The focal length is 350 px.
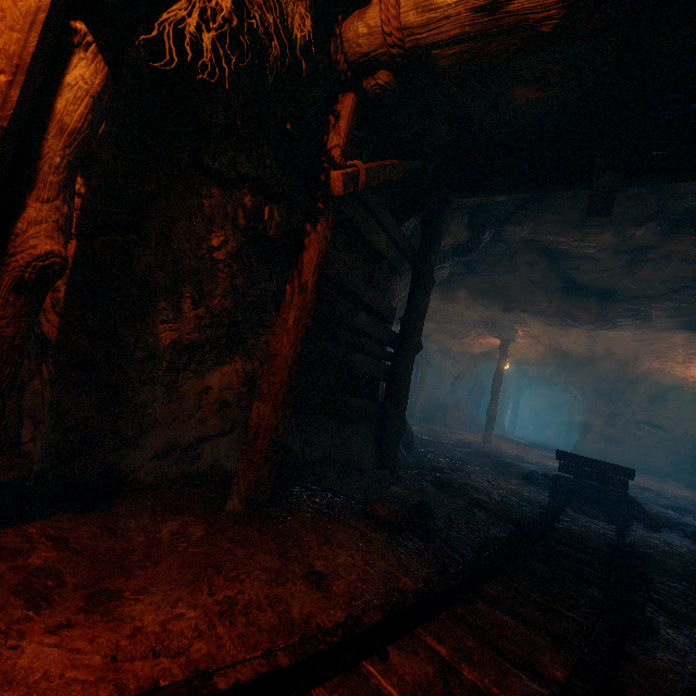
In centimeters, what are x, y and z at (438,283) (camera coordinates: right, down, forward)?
(267, -190, 1023)

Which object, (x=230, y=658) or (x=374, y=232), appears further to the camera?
(x=374, y=232)

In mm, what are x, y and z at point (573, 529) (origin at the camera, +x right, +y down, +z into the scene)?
(2728, 2189, 4207)

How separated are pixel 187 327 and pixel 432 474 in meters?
4.21

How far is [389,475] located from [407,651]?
3.00 m

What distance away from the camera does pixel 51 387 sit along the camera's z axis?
261cm

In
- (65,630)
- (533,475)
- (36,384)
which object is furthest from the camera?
(533,475)

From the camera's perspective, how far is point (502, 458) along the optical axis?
10227mm

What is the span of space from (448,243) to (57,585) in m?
7.12

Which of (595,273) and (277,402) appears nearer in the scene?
(277,402)

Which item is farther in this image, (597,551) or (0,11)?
(597,551)

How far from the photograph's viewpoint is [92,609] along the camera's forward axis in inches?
60.2

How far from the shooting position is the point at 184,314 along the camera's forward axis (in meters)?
2.81

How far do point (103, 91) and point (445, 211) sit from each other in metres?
4.50

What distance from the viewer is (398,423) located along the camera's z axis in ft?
16.2

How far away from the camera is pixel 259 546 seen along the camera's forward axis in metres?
2.17

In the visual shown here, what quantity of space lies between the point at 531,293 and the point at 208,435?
30.6 feet

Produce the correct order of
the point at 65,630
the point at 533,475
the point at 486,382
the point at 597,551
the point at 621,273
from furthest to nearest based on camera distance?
the point at 486,382 > the point at 621,273 > the point at 533,475 > the point at 597,551 > the point at 65,630

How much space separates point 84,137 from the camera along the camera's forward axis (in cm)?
167

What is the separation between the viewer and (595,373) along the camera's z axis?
70.6ft

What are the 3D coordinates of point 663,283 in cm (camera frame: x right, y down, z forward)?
(700, -143, 771)

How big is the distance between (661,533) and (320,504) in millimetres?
5685

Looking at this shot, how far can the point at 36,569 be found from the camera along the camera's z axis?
1610 mm
